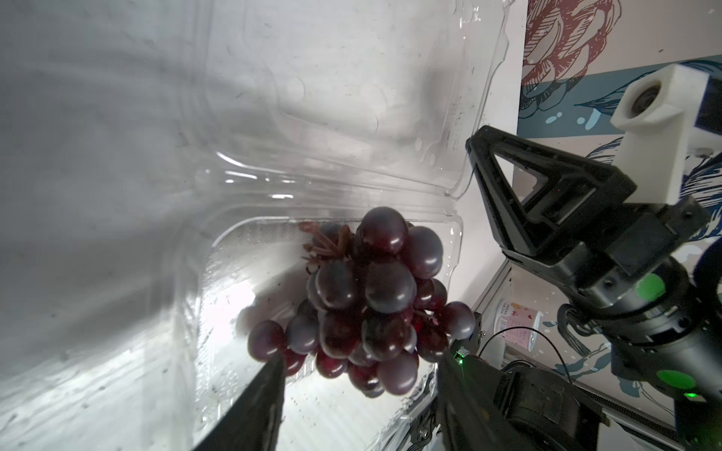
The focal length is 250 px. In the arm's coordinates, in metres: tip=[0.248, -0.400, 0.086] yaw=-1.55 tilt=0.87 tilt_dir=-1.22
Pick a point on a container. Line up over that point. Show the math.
Container: pixel (199, 124)
Going straight down, the gripper lands at: (267, 299)
Offset right in the picture ≈ -0.023 m
Offset up in the picture ≈ 0.085 m
Picture right, in the arm's axes = (cos(yaw), sin(yaw)) = (cos(-1.55), sin(-1.55)) = (0.021, -1.000)
Picture up, in the arm's axes = (-sin(yaw), cos(yaw)) = (1.000, 0.021)
Move = offset right · picture right + offset up · picture up = -0.023 · (0.021, -1.000) + 0.085 · (1.000, 0.021) = (0.085, 0.025) m
Goal = tip + move = (0.248, -0.400) + (0.085, 0.025) = (0.333, -0.375) m
Length of the move = √(0.085² + 0.025²) = 0.089 m
Already lined up (within 0.02 m)? 0.089 ≥ 0.02, so no
